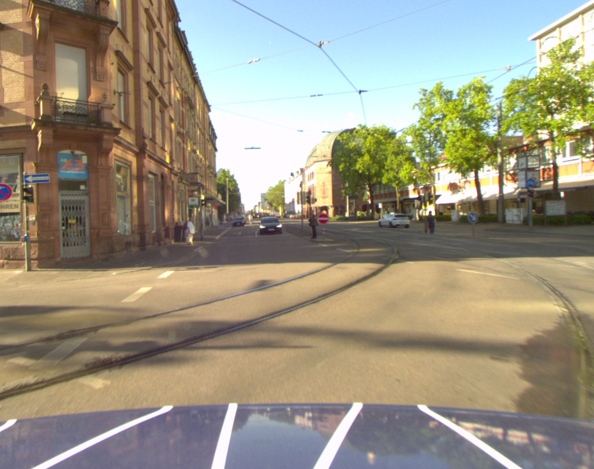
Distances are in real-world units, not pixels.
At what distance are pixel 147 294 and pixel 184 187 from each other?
2098 cm

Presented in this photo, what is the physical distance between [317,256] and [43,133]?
662 inches

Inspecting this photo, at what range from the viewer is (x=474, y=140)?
3936cm

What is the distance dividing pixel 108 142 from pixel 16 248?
4.81 metres

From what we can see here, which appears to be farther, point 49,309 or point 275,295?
point 275,295

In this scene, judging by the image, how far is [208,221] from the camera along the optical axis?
1685 inches

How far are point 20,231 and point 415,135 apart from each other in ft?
156

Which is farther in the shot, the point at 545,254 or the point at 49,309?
the point at 545,254

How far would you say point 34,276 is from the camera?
472 inches

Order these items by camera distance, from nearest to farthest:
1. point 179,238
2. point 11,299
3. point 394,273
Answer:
1. point 11,299
2. point 394,273
3. point 179,238

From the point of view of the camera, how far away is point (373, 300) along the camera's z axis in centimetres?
1071

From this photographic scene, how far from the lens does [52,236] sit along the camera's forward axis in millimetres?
11384

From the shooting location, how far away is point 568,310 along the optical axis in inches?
380

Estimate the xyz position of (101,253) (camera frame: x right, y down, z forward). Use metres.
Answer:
(-7.28, 0.73, 12.57)

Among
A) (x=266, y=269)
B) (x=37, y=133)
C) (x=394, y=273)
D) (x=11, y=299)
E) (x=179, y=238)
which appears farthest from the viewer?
(x=179, y=238)

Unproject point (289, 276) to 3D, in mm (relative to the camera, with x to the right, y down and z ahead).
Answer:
(-488, 1723, 15582)

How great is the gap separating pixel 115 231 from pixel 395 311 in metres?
10.2

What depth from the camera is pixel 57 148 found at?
11.4 meters

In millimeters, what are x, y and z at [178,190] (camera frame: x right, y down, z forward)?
(-8844, -3211, 25899)

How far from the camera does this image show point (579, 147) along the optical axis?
30.7m

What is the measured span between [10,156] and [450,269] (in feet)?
57.7

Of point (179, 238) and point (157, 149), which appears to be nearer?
point (157, 149)

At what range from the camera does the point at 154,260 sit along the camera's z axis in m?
13.8
